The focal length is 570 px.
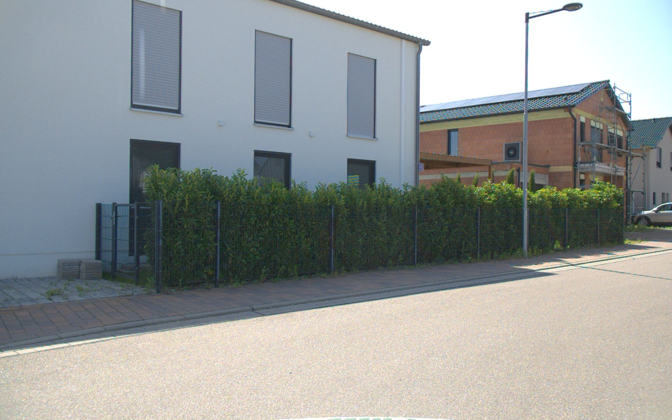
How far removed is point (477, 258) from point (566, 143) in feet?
53.7

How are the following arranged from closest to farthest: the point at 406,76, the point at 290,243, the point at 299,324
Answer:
the point at 299,324, the point at 290,243, the point at 406,76

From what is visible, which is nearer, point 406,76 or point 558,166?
point 406,76

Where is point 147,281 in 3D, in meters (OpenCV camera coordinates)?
(-3.10, 1.13, 9.42)

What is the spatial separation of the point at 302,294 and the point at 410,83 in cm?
935

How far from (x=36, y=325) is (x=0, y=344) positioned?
77 cm

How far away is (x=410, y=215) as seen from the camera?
1275 centimetres

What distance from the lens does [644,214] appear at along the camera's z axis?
34.1 metres

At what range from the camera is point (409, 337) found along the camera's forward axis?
21.6 feet

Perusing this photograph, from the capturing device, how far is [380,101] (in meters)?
15.8

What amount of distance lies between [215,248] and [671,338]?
6.60 metres

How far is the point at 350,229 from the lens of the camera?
11655 mm

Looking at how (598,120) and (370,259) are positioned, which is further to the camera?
(598,120)

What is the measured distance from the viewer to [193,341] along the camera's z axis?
245 inches

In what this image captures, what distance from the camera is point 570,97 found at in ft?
95.6

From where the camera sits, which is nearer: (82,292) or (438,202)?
(82,292)

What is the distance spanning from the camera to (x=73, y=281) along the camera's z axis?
10.1m

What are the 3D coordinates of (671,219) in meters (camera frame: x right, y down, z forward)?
(21.35, 0.54, 36.11)

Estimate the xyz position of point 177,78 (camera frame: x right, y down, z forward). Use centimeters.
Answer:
(-334, -266, 1206)

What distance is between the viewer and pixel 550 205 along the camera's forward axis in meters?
17.4

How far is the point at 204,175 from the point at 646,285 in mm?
8523

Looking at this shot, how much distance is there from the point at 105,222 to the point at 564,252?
1263 cm

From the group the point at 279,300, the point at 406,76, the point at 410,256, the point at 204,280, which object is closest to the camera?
the point at 279,300
